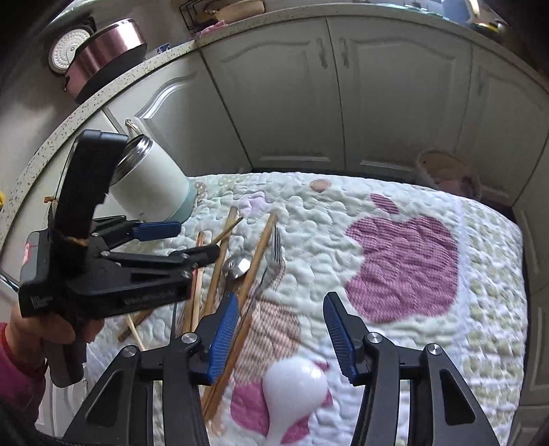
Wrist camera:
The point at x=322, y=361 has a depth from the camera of 15.3 cm.
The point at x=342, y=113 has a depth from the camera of 62.3 cm.
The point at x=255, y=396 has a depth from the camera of 14.9 cm.
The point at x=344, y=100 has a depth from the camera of 57.3 cm.
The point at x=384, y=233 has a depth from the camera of 19.5 cm.
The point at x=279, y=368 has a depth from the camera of 15.5 cm.
